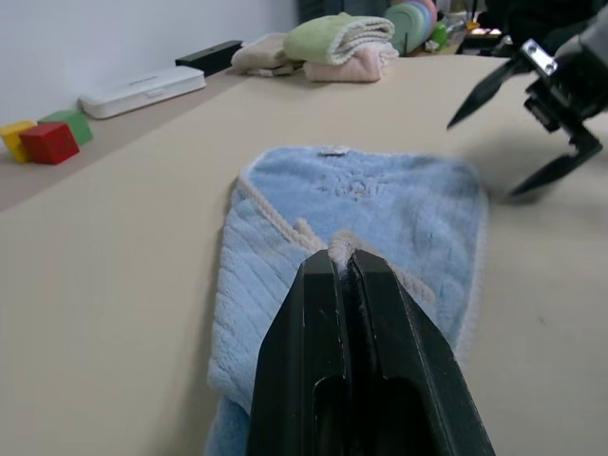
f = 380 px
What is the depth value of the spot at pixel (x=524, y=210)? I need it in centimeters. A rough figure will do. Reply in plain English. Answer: In this image, the depth of the spot at pixel (x=524, y=210) is roughly 28 cm.
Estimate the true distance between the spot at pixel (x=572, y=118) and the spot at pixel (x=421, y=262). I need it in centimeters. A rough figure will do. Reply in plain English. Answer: The spot at pixel (x=572, y=118) and the spot at pixel (x=421, y=262) sit about 17 cm from each other.
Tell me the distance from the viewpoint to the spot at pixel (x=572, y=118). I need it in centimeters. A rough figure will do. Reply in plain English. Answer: The spot at pixel (x=572, y=118) appears at a camera distance of 27 cm.
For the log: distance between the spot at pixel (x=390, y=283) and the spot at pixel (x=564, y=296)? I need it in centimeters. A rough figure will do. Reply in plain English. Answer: The direct distance between the spot at pixel (x=390, y=283) and the spot at pixel (x=564, y=296) works out to 20 cm.
